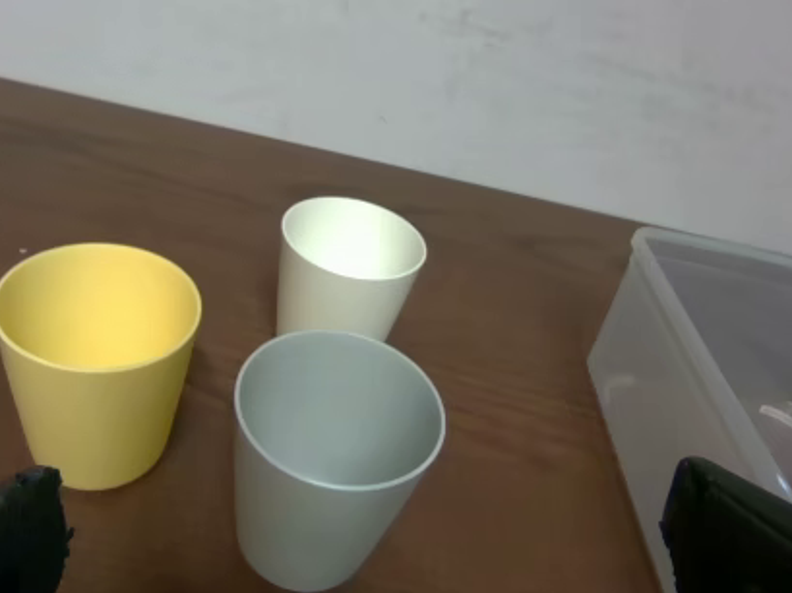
required lateral move for the container at x=781, y=369 ... Right.
depth at the container at x=781, y=369 ... 41 cm.
